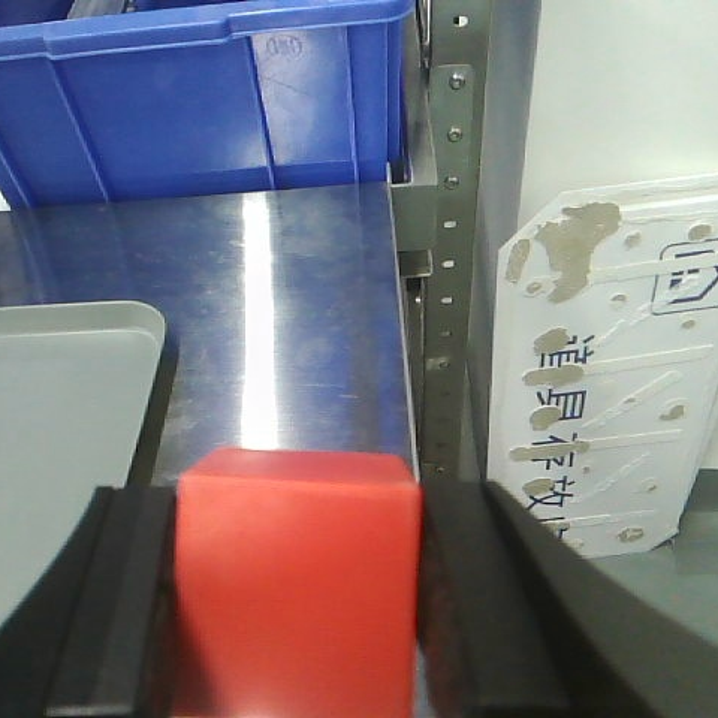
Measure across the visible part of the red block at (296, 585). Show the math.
True size ≈ 3.2 cm
Edge pixels: (175, 583), (416, 587)
Size in pixels = √((416 − 175)² + (587 − 583)²) = 241 px
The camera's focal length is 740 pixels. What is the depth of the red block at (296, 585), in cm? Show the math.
Depth = focal length × true size ÷ size in pixels = 740 × 3.2 ÷ 241 = 9.8 cm
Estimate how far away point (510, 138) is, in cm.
83.2
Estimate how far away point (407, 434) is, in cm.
38.4
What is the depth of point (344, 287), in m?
0.480
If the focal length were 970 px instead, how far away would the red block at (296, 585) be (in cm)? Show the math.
Depth = focal length × true size ÷ size in pixels = 970 × 3.2 ÷ 241 = 12.9 cm
